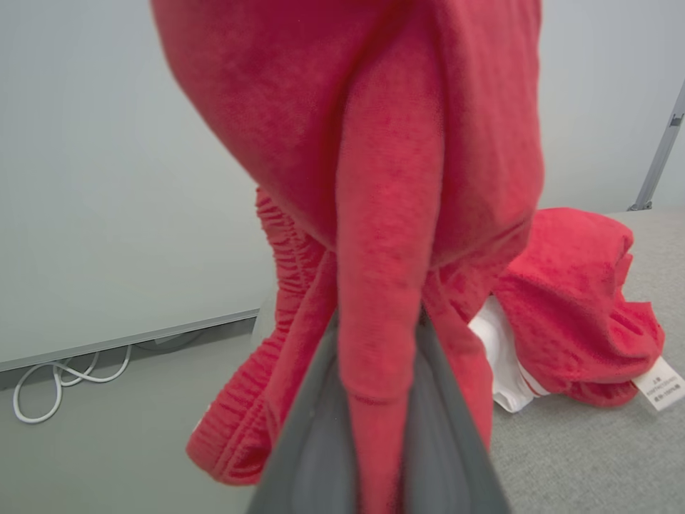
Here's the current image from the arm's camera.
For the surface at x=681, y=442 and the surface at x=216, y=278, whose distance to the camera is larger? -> The surface at x=216, y=278
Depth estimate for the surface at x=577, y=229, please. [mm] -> ~201 millimetres
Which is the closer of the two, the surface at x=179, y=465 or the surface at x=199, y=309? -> The surface at x=179, y=465
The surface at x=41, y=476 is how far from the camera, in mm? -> ~561 millimetres
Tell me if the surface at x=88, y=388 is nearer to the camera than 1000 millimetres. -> Yes
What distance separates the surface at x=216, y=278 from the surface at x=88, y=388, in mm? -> ~317 millimetres
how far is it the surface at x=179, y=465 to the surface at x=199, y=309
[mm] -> ~278 millimetres
